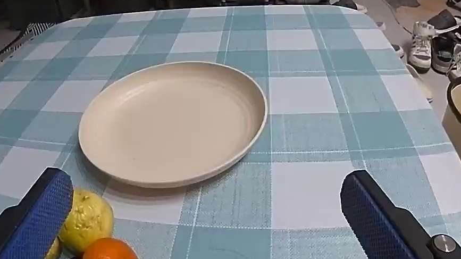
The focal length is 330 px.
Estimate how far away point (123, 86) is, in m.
0.392
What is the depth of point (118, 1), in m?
1.903
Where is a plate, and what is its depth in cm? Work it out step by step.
Location: (172, 124)
Edge pixels: (78, 138), (267, 111)
Apparent span = √((267 - 78)² + (138 - 111)²) = 191 px
True span ≈ 19.3 cm
Depth = focal length · true span / apparent span = 330 · 19.3 / 191 = 33.3 cm
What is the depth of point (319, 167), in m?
0.278
